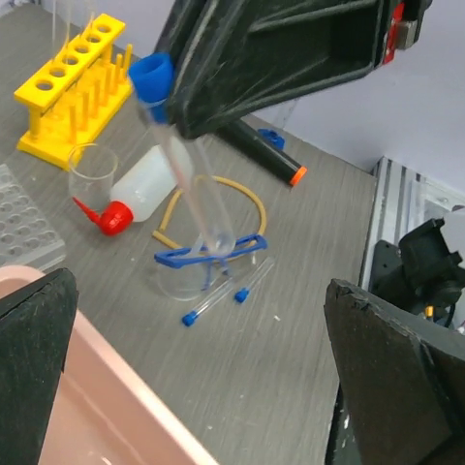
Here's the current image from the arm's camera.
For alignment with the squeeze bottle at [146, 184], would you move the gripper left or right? Left
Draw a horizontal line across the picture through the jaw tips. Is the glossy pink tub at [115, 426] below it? Yes
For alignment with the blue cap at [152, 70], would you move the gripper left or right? Left
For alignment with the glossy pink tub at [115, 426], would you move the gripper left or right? Left
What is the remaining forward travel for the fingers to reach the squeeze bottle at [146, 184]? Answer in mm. Approximately 303 mm
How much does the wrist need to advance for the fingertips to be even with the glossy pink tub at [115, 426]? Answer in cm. Approximately 2.4 cm
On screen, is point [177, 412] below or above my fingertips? Below
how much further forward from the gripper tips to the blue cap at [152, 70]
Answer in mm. Approximately 32 mm
